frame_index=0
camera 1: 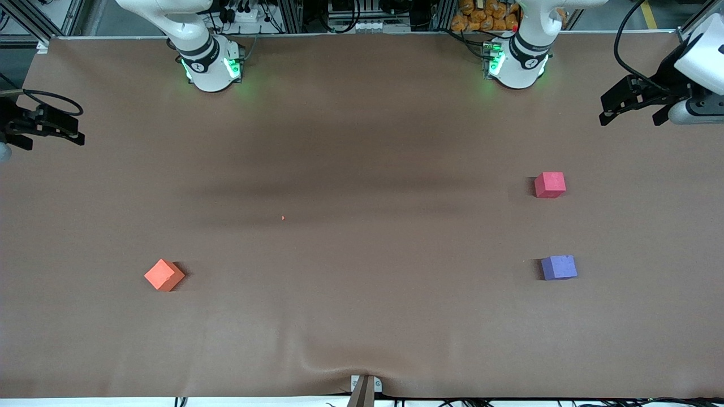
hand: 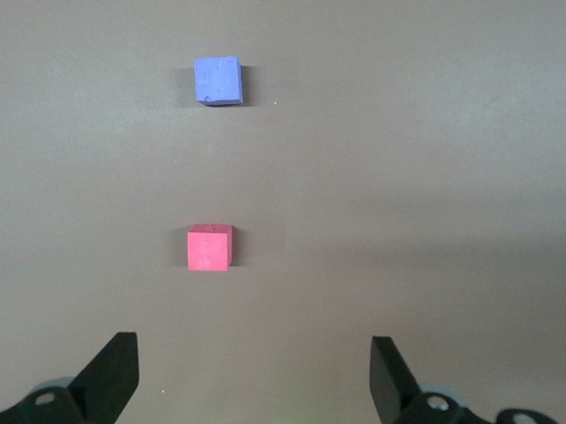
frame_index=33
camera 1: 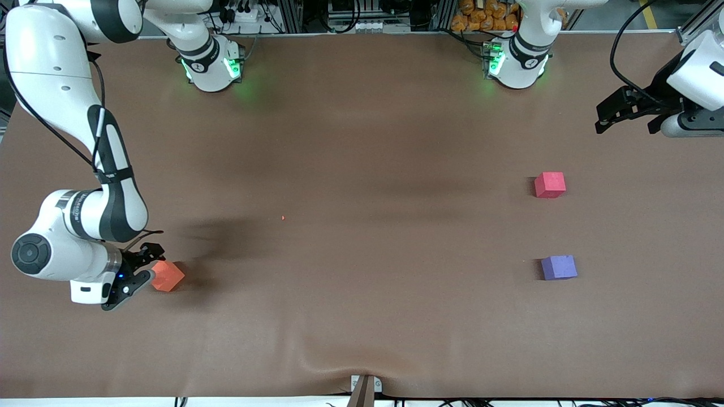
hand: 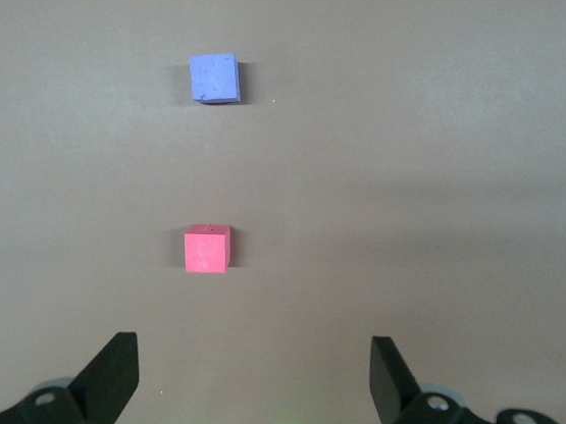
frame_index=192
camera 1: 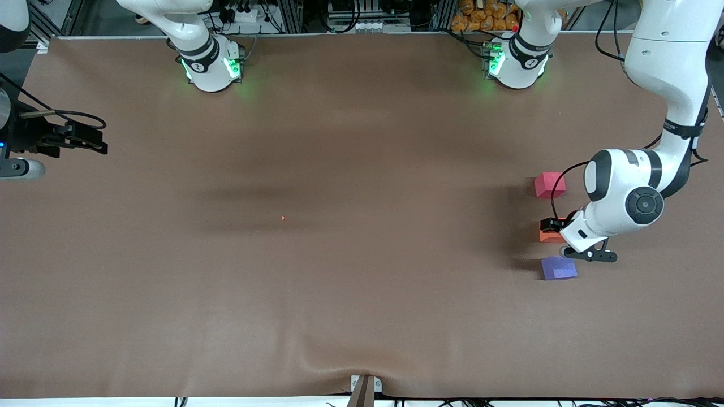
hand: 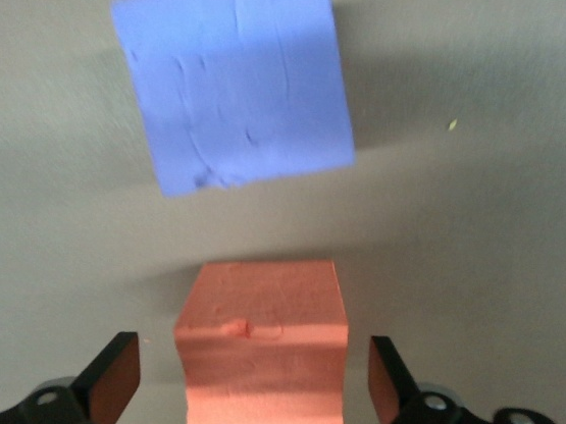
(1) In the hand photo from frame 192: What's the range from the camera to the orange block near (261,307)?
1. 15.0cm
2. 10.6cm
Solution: 1
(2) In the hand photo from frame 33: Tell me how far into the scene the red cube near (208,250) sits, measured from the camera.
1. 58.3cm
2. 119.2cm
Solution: 1
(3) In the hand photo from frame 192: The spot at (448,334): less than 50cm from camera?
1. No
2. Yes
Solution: 2
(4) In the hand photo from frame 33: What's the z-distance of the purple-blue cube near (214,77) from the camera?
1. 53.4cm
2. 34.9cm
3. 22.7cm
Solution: 1
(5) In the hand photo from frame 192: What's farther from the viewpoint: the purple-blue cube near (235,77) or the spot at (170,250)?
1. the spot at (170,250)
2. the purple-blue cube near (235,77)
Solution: 1
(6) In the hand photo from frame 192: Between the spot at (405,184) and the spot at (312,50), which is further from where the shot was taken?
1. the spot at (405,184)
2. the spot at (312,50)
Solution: 1
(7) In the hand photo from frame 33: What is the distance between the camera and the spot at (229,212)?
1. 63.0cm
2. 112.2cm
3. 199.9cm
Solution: 1
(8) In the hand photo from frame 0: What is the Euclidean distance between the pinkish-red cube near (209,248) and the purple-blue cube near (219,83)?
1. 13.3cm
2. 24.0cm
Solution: 2
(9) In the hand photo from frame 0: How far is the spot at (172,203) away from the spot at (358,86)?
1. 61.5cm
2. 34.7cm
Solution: 2
